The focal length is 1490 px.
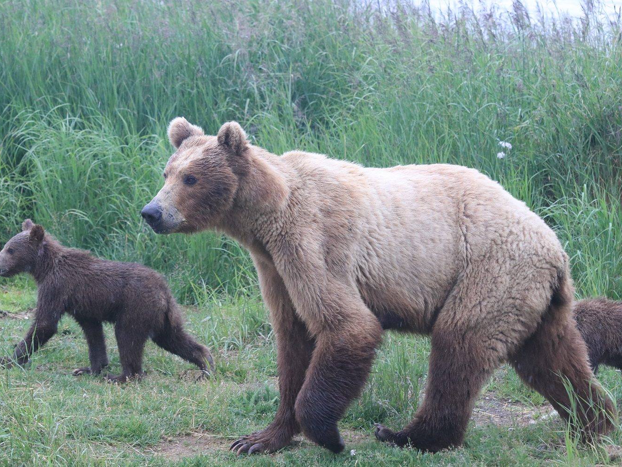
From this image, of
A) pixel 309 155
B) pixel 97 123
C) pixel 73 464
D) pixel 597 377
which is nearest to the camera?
pixel 73 464

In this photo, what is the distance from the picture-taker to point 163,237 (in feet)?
52.4

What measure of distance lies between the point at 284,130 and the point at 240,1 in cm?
403

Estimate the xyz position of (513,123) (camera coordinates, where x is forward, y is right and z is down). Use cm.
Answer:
(1543, 210, -114)

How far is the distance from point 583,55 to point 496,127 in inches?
60.5

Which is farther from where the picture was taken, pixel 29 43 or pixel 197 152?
pixel 29 43

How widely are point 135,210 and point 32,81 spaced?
3114 millimetres

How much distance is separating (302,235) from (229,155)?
0.81 metres

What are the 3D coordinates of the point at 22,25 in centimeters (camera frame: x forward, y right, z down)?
(1980, -384, -277)

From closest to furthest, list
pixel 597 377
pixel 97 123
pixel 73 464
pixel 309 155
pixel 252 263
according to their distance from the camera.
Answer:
pixel 73 464 < pixel 309 155 < pixel 597 377 < pixel 252 263 < pixel 97 123

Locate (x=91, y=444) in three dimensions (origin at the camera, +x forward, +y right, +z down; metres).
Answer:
(8.80, -1.30, 1.25)

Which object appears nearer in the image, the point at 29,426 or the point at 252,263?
the point at 29,426

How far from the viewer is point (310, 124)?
720 inches

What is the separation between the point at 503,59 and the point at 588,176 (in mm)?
2683

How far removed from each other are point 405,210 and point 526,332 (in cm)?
106

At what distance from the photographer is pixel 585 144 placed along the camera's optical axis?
48.0 feet

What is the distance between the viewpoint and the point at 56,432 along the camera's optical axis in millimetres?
8348

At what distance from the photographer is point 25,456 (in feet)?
25.9

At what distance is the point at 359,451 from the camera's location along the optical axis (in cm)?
879

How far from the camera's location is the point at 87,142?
17416 mm

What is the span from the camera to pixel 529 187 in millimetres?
14755

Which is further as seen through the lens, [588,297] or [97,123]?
[97,123]

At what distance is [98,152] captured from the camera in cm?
1723
